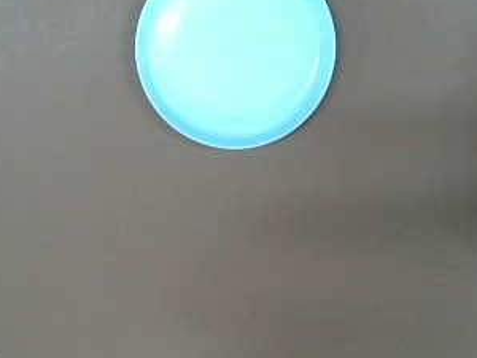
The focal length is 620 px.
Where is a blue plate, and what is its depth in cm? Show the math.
Position in the image: (237, 46)
Edges: (135, 47), (334, 47)
Span in the image = 334 - 135 = 199 px
Actual span ≈ 18.6 cm
Distance from the camera = focal length * actual span / span in the image = 620 * 18.6 / 199 = 57.9 cm
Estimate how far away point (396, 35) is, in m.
0.58
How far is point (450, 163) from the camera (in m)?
0.60
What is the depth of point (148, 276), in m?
0.63
